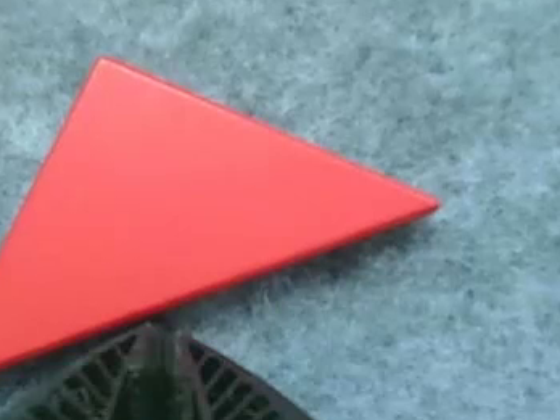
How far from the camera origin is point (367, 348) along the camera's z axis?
5.26 inches

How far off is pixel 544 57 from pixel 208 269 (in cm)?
7.4

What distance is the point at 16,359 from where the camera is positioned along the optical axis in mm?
124

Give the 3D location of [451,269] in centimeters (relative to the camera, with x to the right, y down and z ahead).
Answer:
(3.1, 1.1, 13.6)

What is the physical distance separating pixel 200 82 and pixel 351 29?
0.100 ft

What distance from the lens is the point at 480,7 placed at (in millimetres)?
141

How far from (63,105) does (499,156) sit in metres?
0.08

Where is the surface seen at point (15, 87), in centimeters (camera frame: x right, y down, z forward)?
(-5.2, -2.4, 13.9)

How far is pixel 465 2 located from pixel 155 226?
72mm

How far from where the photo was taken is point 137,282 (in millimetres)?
125

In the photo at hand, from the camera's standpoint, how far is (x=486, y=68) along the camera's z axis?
0.14 metres

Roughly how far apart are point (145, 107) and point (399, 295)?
0.189 feet

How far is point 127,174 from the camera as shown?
128 mm

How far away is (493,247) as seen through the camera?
0.14m

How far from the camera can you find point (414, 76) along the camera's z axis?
0.460 feet

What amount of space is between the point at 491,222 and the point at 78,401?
80 mm

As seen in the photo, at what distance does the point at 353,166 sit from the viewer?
12.8cm

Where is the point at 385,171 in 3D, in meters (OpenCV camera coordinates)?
(0.020, -0.007, 0.138)
